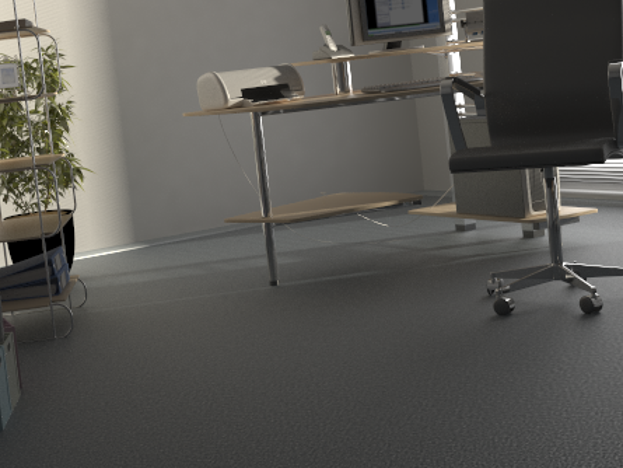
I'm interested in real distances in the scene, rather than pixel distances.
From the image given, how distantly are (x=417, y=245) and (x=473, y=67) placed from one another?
1.72 metres

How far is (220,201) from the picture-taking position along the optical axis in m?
6.88

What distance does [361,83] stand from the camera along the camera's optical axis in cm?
735

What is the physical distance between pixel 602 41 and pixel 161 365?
1.86m

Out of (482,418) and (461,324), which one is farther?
(461,324)

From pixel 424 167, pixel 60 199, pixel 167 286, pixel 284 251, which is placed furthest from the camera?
pixel 424 167

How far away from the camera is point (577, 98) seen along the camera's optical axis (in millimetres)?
4326

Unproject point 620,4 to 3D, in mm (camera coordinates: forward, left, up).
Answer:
(4307, -1056, 786)

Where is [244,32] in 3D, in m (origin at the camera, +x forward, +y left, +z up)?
(6.90, 0.38, 1.13)

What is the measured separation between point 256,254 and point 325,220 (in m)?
1.03

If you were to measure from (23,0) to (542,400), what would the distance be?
399cm

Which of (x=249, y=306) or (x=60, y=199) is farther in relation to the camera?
(x=60, y=199)

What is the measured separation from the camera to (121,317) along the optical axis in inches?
187

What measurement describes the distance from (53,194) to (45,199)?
0.58 meters

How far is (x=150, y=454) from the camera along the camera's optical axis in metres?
3.01

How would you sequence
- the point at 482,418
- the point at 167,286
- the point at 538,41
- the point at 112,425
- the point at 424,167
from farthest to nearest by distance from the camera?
the point at 424,167, the point at 167,286, the point at 538,41, the point at 112,425, the point at 482,418

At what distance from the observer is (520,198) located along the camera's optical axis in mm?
5294

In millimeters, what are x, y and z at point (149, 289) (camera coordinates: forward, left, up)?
(5297, 695, -236)

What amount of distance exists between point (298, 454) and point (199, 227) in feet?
13.1

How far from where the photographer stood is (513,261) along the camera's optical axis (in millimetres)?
5100

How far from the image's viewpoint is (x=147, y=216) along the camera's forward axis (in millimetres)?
6648

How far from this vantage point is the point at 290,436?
3.05 metres

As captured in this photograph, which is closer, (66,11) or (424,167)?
(66,11)
